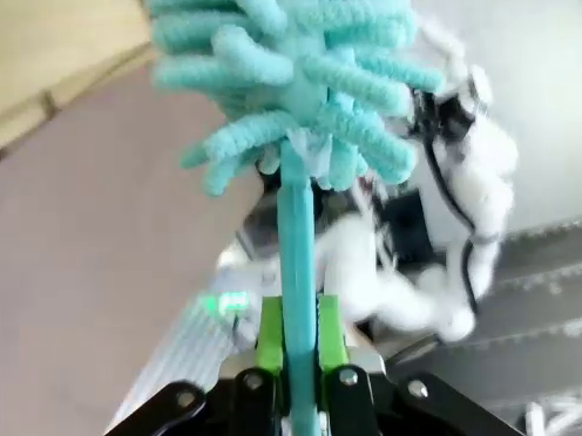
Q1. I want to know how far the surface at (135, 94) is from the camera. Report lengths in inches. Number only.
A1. 29.5

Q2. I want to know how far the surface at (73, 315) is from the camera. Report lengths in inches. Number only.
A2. 21.5

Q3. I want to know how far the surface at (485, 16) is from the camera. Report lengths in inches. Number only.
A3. 107.2

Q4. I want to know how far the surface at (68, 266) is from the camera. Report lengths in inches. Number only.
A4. 22.0

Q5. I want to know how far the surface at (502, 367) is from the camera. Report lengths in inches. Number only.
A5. 106.4

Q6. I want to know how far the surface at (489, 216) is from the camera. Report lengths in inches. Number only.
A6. 29.8

